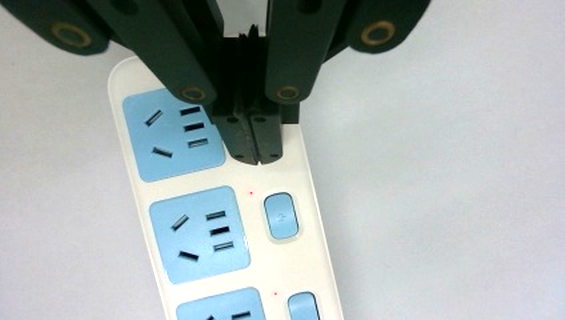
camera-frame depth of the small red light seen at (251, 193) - 115 millimeters
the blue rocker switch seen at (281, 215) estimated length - 18 millimeters
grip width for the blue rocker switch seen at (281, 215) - 12 millimeters
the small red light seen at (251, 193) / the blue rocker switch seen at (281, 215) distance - 15 millimeters
